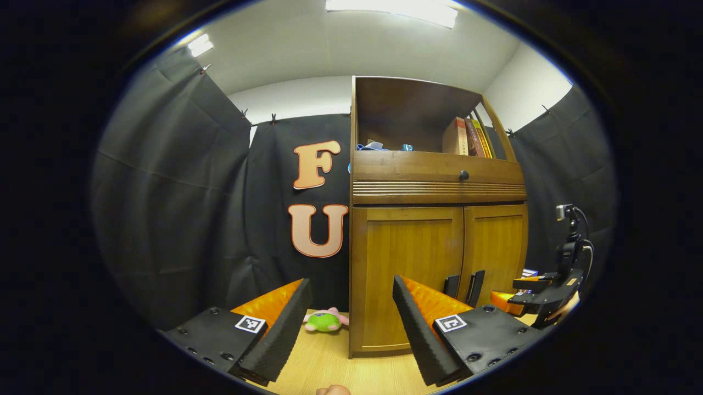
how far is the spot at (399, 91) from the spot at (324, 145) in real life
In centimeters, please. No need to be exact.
Straight line: 59 cm.

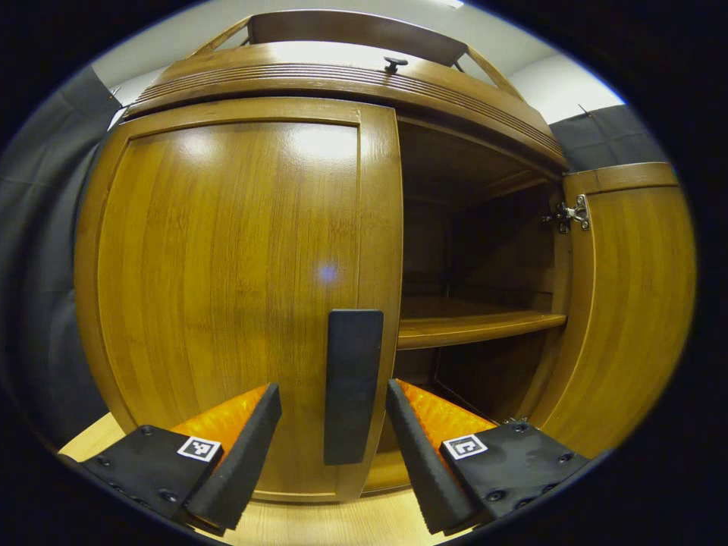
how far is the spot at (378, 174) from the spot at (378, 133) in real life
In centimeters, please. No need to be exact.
Straight line: 4 cm.

